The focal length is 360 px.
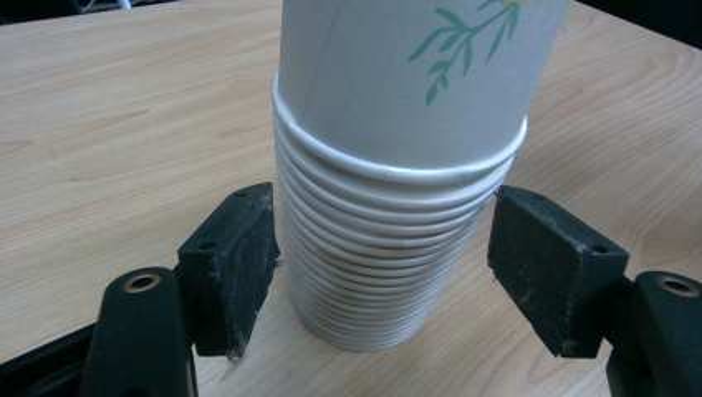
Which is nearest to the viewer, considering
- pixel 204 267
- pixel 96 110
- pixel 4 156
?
pixel 204 267

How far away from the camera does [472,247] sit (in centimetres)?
19.9

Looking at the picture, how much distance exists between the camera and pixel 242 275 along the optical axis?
0.077 metres

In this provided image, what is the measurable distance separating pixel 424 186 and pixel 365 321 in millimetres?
81

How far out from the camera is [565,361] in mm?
160

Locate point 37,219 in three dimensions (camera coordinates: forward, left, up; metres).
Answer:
(0.192, 0.169, -0.011)

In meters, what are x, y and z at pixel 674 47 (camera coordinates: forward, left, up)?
(0.414, -0.374, 0.176)

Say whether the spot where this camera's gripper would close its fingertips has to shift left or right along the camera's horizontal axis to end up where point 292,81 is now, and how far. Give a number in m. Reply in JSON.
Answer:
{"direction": "left", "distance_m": 0.022}

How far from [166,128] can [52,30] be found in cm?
20.0

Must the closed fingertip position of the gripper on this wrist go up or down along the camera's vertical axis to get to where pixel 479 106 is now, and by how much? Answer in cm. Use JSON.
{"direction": "up", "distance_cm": 2.8}

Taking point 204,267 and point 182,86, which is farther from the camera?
point 182,86

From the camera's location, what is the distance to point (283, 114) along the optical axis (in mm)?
79

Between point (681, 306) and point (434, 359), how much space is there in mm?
111

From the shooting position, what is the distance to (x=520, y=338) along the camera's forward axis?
0.166 meters

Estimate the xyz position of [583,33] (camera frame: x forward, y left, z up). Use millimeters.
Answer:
(420, -274, 195)

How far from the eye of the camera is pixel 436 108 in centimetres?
7.6

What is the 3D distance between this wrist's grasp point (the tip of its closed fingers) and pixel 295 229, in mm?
29

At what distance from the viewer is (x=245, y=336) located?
0.079 m

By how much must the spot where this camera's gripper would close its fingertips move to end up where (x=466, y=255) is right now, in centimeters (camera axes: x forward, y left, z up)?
(8.2, -5.3, -2.3)

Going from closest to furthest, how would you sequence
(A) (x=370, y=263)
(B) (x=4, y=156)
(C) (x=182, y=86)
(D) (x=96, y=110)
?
1. (A) (x=370, y=263)
2. (B) (x=4, y=156)
3. (D) (x=96, y=110)
4. (C) (x=182, y=86)

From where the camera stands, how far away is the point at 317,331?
157mm

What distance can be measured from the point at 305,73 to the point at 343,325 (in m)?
0.103

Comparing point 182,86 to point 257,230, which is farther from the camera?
point 182,86

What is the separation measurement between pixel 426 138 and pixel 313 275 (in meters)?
0.062

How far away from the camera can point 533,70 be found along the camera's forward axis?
0.066m

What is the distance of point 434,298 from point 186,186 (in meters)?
0.157

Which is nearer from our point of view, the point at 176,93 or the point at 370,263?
the point at 370,263
